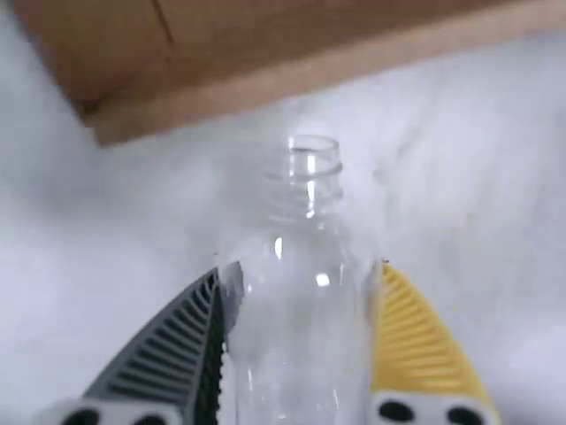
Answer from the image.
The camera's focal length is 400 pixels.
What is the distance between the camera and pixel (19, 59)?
11.5 centimetres.

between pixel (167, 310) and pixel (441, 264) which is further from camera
Pixel (441, 264).

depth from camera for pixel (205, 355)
9.3 centimetres.

